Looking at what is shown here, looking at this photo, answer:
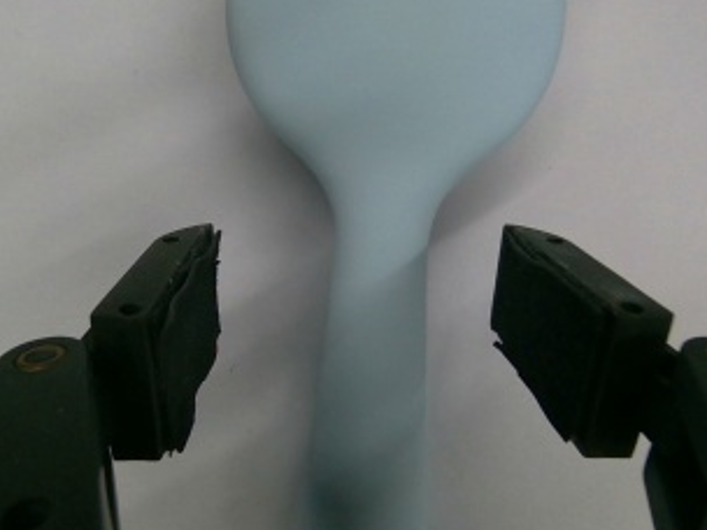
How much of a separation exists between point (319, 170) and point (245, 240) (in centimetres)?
3.6

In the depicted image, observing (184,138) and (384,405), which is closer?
(384,405)

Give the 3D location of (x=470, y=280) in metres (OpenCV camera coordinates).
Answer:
(0.031, 0.004, 0.137)

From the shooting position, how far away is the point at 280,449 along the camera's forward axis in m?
0.132

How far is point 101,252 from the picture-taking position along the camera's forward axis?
131mm

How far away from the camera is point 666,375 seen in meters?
0.074

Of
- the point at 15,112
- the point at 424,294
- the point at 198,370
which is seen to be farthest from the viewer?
the point at 15,112

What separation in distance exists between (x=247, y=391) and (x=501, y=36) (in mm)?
103

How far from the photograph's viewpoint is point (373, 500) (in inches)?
4.15

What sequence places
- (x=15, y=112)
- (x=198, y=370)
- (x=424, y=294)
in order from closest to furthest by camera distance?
(x=198, y=370)
(x=424, y=294)
(x=15, y=112)

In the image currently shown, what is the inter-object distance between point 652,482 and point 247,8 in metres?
0.108

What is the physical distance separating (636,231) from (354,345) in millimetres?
88

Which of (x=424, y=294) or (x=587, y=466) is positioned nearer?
(x=424, y=294)

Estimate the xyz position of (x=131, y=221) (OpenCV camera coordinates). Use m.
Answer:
(-0.059, -0.011, 0.131)

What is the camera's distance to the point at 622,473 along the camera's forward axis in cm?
13.9

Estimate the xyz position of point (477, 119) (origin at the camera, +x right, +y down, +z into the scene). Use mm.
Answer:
(26, -30, 106)

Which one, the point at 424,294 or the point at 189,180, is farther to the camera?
the point at 189,180

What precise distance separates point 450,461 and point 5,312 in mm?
124

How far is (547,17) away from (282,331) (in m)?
0.094

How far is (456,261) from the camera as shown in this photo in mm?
137

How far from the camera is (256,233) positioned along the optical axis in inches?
5.26

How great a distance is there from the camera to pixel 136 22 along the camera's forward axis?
0.438ft

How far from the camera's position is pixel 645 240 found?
0.463ft
